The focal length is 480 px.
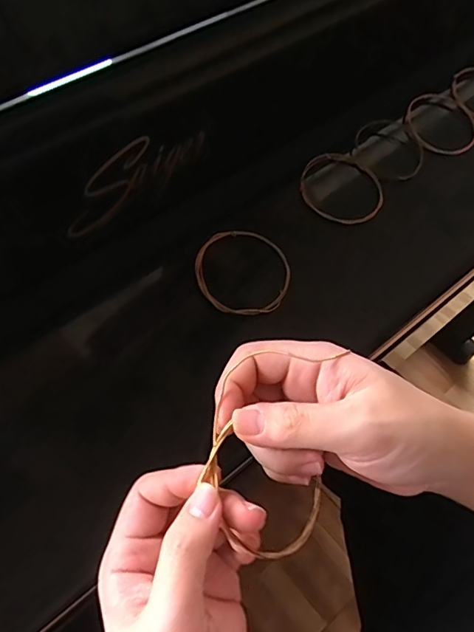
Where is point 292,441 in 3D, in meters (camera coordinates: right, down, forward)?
(0.025, 0.056, 0.212)

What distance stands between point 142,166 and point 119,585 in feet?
0.844

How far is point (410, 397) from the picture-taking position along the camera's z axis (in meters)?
0.225

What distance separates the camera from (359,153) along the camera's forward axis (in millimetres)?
427

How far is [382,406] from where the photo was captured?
212 millimetres

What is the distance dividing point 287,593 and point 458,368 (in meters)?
0.659

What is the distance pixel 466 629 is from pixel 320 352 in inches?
13.61

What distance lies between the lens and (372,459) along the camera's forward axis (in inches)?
8.24

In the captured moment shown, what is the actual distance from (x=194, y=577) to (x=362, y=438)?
0.291 feet

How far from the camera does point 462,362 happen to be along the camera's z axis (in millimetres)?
1175

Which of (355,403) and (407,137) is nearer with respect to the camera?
(355,403)

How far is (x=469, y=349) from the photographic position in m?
1.150

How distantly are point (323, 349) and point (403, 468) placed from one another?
65 mm

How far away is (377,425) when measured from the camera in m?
0.205

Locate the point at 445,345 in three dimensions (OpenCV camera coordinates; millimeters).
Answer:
(507, 73, 1160)

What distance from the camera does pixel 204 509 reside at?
0.204 m

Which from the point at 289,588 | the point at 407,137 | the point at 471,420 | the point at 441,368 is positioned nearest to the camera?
the point at 471,420

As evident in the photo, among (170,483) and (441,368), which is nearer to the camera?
(170,483)

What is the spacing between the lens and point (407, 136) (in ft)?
1.441

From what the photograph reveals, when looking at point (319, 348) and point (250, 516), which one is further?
point (319, 348)

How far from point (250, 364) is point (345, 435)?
5.6cm

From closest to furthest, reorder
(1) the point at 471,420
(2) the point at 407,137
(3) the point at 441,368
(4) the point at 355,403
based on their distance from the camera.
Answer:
(4) the point at 355,403 < (1) the point at 471,420 < (2) the point at 407,137 < (3) the point at 441,368

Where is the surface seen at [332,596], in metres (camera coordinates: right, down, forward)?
(0.188, 0.553, 0.940)
